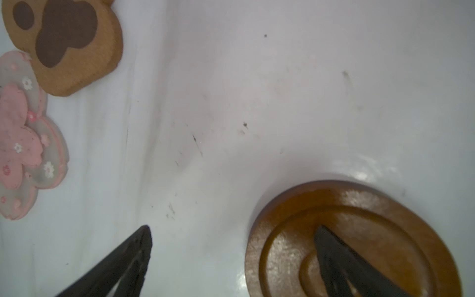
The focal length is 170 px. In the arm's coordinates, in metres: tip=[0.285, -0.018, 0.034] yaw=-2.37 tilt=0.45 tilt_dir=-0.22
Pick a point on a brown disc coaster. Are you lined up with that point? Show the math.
Brown disc coaster: pixel (282, 244)
Going straight down, the gripper lands at: (237, 213)
Offset right in the image ≈ 0.031 m
Offset up in the image ≈ -0.012 m
Image right, in the arm's axes = (cos(yaw), sin(yaw)) = (cos(-2.37), sin(-2.37)) = (-0.717, -0.697)
Image up, in the arm's axes = (-sin(yaw), cos(yaw)) = (0.697, -0.717)
Move = offset right × image right + offset up × image up = 0.031 × (-0.717, -0.697) + (-0.012) × (0.697, -0.717) = (-0.031, -0.013) m
Target = tip + move = (0.285, -0.018) + (-0.031, -0.013) = (0.254, -0.031) m
Distance to move = √((-0.031)² + (-0.013)²) = 0.034 m
Lined up (within 0.02 m)? 0.034 ≥ 0.02, so no
